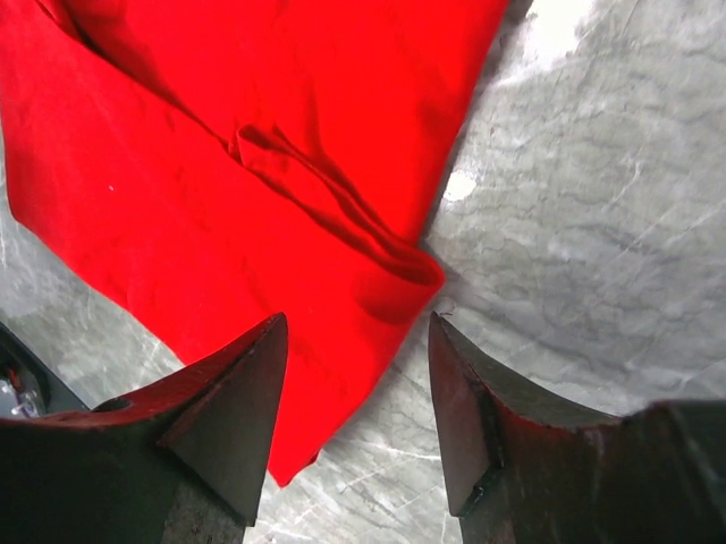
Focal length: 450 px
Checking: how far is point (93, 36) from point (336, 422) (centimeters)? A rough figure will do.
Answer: 21
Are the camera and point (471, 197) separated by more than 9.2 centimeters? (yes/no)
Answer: yes
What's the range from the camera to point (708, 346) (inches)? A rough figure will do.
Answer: 5
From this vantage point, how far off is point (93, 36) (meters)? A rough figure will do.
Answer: 0.20
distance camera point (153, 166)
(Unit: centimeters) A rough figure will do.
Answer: 20
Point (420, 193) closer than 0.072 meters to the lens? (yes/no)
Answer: no
